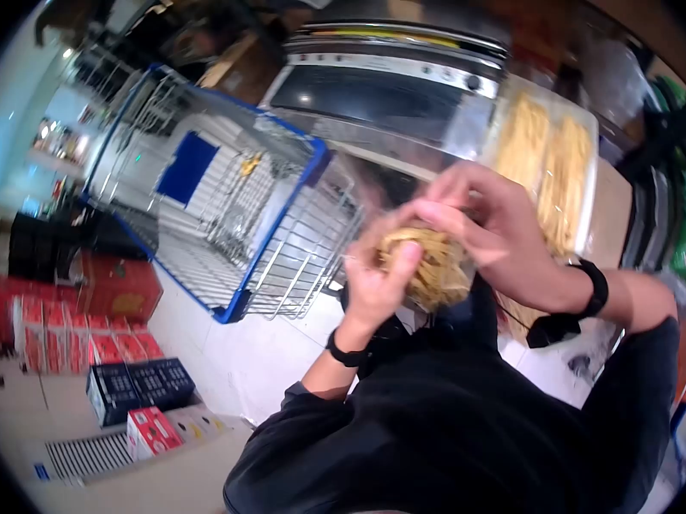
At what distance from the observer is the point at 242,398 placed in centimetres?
137.2

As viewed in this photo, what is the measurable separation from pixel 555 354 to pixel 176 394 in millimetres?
2158

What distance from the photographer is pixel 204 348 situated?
1.499m

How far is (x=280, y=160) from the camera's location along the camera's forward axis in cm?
94.0

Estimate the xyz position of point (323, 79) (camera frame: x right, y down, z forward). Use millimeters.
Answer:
(-43, -378, 470)

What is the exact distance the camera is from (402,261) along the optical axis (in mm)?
231

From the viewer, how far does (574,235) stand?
1.087ft

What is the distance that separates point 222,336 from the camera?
145.6cm

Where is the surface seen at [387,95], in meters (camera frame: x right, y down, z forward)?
(0.078, -0.294, 0.409)

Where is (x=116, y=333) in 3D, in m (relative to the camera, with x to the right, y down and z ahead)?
(-1.664, 0.554, 1.334)

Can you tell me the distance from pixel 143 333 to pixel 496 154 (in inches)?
94.89

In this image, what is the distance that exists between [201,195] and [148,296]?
1.254 metres

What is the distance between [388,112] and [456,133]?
0.407ft

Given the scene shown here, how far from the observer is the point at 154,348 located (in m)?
1.577

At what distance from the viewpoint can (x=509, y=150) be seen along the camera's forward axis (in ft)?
1.235

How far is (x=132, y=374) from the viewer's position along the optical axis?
3.543 feet

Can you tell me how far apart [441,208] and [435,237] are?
0.157ft

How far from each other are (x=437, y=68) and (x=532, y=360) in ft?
4.054
